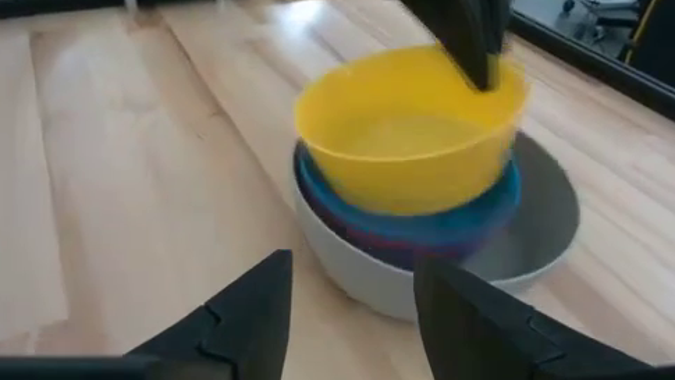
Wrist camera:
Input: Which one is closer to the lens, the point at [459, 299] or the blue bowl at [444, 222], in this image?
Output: The point at [459, 299] is closer to the camera.
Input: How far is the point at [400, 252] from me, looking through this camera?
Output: Estimated at 208 millimeters.
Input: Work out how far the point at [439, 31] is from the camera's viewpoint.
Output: The point at [439, 31] sits about 253 millimeters away.
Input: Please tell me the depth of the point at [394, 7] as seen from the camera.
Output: The point at [394, 7] sits about 607 millimeters away.
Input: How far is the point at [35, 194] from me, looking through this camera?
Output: About 289 millimeters.
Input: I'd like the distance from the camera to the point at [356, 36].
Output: Roughly 523 millimeters from the viewpoint.
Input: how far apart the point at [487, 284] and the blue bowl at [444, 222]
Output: Roughly 127 millimeters.
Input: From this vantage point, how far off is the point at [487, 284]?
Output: That's 86 millimeters.
